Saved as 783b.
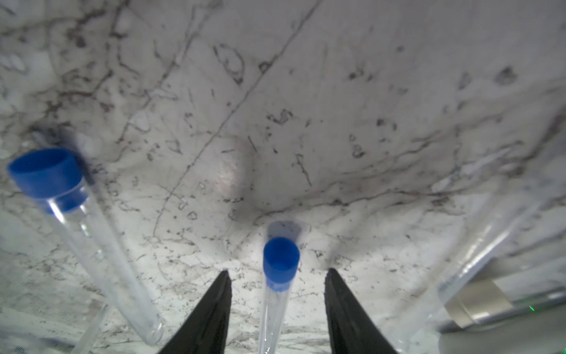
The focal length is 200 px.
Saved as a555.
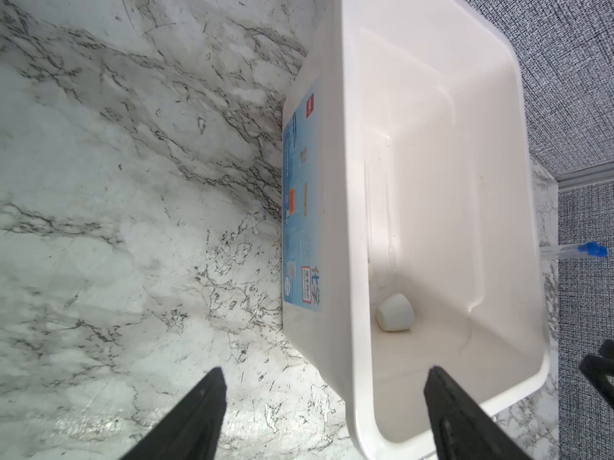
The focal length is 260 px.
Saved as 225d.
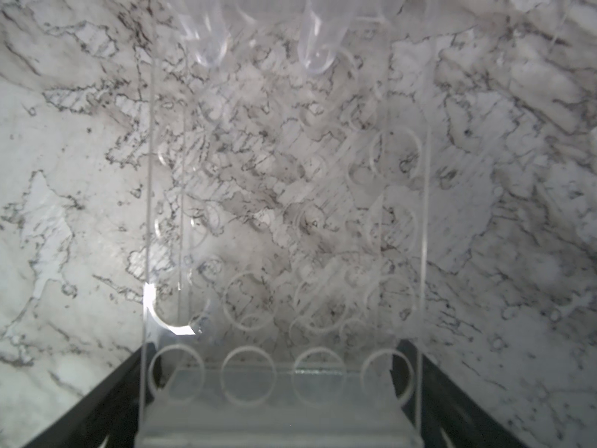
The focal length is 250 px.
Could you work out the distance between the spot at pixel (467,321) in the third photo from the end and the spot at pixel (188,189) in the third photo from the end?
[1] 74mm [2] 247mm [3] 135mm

3

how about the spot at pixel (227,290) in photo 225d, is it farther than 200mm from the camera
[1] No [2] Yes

1

